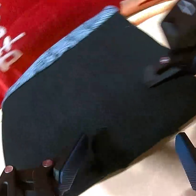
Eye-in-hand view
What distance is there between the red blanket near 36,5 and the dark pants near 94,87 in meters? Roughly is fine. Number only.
0.16

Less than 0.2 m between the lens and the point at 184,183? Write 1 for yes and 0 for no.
1

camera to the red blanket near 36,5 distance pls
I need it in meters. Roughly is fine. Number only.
0.18

